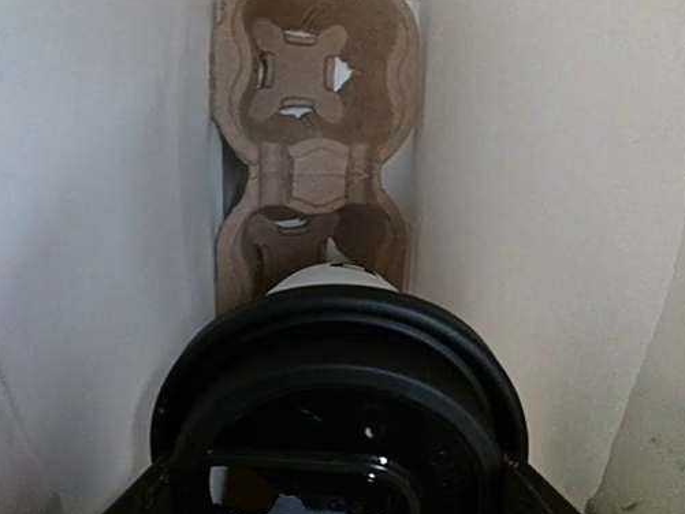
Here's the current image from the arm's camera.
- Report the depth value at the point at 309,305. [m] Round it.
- 0.09 m.
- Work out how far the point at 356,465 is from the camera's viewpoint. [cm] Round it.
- 8 cm.
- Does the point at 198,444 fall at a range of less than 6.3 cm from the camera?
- No.
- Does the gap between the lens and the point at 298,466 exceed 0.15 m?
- No.
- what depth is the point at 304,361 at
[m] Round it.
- 0.08 m.
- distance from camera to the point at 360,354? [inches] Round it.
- 3 in.
